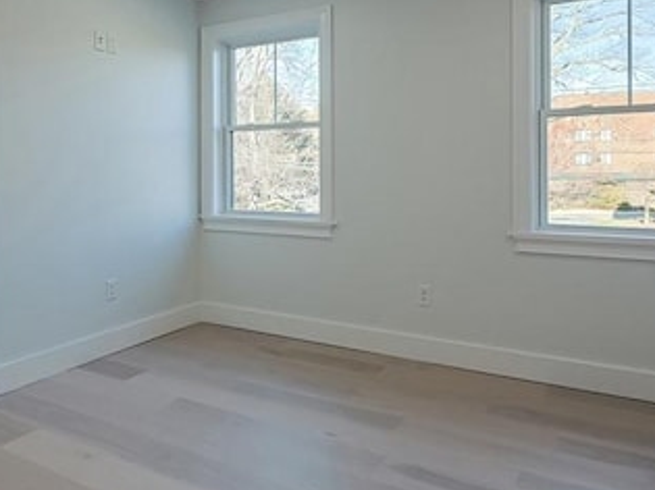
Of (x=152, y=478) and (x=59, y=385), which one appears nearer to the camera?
(x=152, y=478)

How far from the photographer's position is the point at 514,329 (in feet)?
11.9

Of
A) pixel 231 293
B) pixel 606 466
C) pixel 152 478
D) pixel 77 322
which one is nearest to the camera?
pixel 152 478

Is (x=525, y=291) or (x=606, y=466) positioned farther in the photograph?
(x=525, y=291)

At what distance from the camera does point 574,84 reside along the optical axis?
348 centimetres

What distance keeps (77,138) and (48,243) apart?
65cm

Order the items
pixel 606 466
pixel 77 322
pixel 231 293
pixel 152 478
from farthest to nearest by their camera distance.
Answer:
pixel 231 293 → pixel 77 322 → pixel 606 466 → pixel 152 478

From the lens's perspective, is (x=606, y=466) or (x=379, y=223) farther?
(x=379, y=223)

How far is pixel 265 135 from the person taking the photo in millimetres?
4317

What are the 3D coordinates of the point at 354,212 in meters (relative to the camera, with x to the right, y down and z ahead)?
(0.15, -0.22, 3.95)

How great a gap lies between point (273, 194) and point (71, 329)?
1.73m

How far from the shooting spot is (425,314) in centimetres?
383

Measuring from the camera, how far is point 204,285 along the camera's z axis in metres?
4.50

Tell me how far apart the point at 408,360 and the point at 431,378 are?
318mm

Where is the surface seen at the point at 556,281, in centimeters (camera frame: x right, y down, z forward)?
(119, 18, 352)

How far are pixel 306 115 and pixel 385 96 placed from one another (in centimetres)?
63

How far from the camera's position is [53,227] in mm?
3140

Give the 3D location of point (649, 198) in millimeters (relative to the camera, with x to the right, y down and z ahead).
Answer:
(1606, -260, 3396)

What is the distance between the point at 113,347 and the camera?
3645 mm

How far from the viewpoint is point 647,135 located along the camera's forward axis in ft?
11.0

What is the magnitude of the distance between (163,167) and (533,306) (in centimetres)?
245

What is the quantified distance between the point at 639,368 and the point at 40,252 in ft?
10.4

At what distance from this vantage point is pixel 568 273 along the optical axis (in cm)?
349
